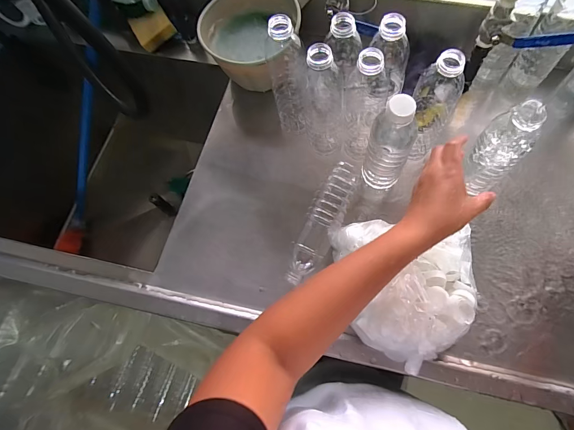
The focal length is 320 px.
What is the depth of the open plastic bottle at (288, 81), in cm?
51.0
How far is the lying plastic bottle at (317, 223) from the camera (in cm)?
51.4
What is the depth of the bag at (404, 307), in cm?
45.4
